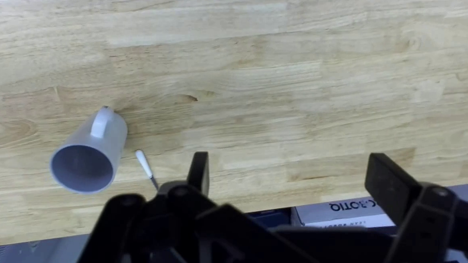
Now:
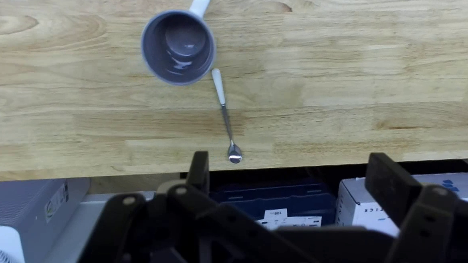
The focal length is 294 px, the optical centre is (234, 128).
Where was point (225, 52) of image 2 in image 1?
[145, 136]
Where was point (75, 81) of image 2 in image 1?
[18, 170]
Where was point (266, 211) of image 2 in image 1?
hidden
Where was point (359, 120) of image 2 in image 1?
[275, 176]
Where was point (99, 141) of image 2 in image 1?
[48, 212]
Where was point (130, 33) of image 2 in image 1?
[58, 130]
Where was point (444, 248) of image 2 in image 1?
on the gripper
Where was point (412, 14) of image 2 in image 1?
[304, 92]
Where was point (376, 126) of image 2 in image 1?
[291, 178]
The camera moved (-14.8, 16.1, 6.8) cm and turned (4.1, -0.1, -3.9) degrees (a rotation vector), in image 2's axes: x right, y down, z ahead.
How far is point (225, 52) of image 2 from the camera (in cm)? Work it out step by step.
In image 1: (145, 136)
Lens distortion: small
Without the rotation = (145, 136) rotated by (-4.1, 0.1, 3.9) degrees = (144, 151)
Parallax in y = 151 − 52 = 99 px
Pixels from centre = 151 − 128 = 23 px
Depth = (focal length × move down − pixels from centre × move ahead) / parallax = (294 × 16.1 − 23 × 6.8) / 99 = (4733.4 − 156.4) / 99 = 4577 / 99 = 46.2 cm
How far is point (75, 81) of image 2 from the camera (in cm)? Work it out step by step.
In image 1: (18, 170)
Lens distortion: small
Without the rotation = (18, 170) rotated by (-4.1, 0.1, 3.9) degrees = (13, 177)
Parallax in y = 177 − 81 = 96 px
Pixels from centre = 177 − 128 = 49 px
Depth = (focal length × move down − pixels from centre × move ahead) / parallax = (294 × 16.1 − 49 × 6.8) / 96 = (4733.4 − 333.2) / 96 = 4400.2 / 96 = 45.8 cm
